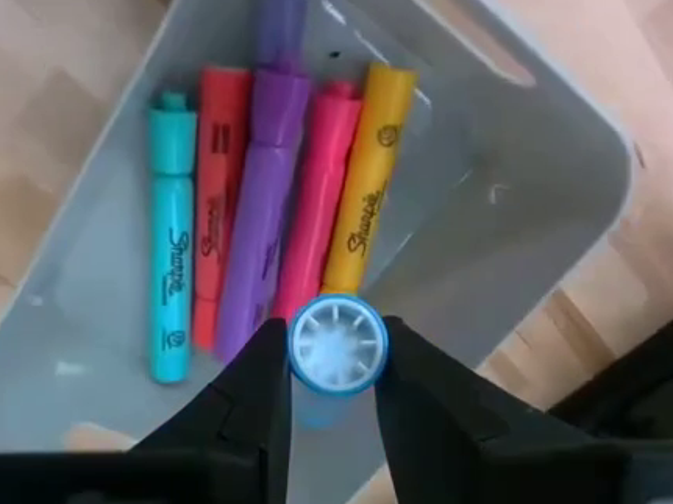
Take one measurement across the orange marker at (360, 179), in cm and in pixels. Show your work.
True span: about 1.6 cm
Edge pixels: (345, 176), (386, 185)
Span in the image = sqrt((386 - 345)^2 + (185 - 176)^2) = 42 px
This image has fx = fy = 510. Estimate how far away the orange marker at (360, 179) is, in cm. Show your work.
Distance = focal length * true span / span in the image = 510 * 1.6 / 42 = 19.4 cm
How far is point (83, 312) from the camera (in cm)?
23.0
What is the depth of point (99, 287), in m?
0.23
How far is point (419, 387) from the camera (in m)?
0.08
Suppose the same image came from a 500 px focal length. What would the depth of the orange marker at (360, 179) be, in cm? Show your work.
Distance = focal length * true span / span in the image = 500 * 1.6 / 42 = 19.0 cm
